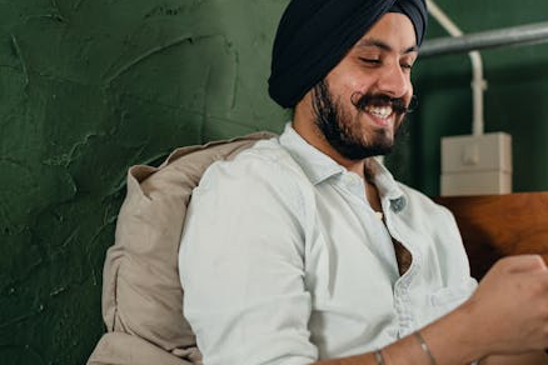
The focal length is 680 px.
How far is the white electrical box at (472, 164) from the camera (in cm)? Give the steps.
Endpoints: (440, 164), (512, 164)
True span ≈ 19.5 cm
Apparent span = 512 − 440 = 72 px
Depth = focal length × true span ÷ apparent span = 680 × 19.5 ÷ 72 = 184.2 cm
